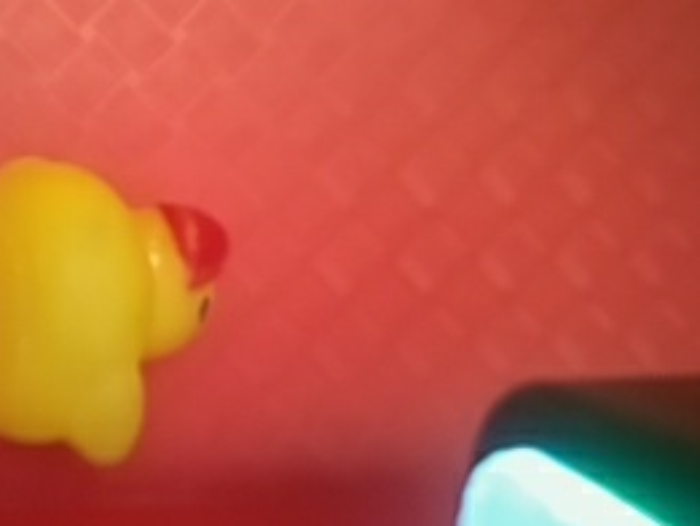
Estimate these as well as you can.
- additional distance the spot at pixel <301, 191> beyond the yellow duck at <49, 334>: 2.9 cm
- real distance the yellow duck at <49, 334> to the spot at pixel <301, 191>: 4.2 cm
- the spot at pixel <194, 148>/the spot at pixel <38, 189> closer to camera: the spot at pixel <38, 189>
- the spot at pixel <645, 181> distance from lens: 13.4 cm
